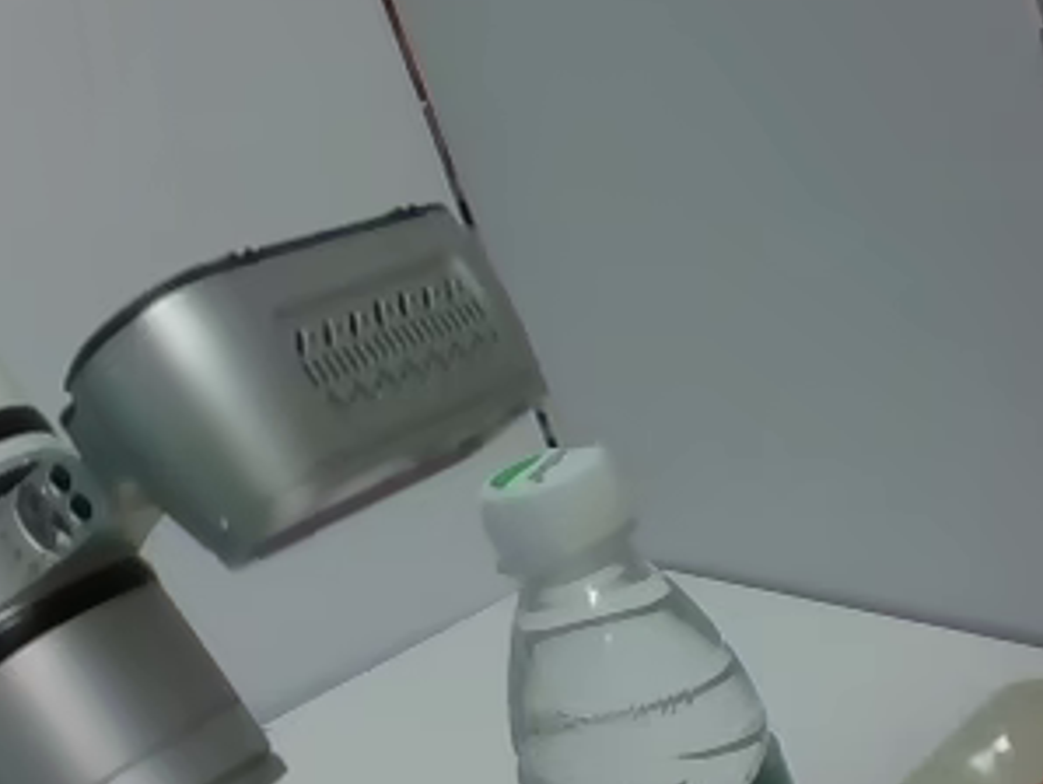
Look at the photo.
Q1. Looking at the bottle cap, how wide is it?
A1. approximately 0.03 metres

Q2. In this picture, how far from the camera is the bottle cap?
A2. approximately 0.46 metres

